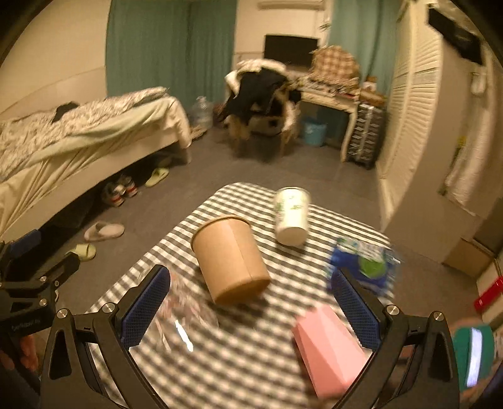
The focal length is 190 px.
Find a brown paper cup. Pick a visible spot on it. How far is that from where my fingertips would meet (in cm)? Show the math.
Where the fingertips would meet: at (253, 264), depth ≈ 12.9 cm
Brown paper cup: at (224, 246), depth ≈ 21.3 cm
Forward = object depth - fingertip depth = 21.3 - 12.9 = 8.4 cm
Right of the fingertips ≈ -3.2 cm
Down from the fingertips ≈ 0.3 cm
Straight-line distance = √(forward² + right² + down²) = √(8.4² + (-3.2)² + 0.3²) = 9.0 cm
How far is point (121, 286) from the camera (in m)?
0.23
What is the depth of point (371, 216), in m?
1.26
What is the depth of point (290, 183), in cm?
149.7
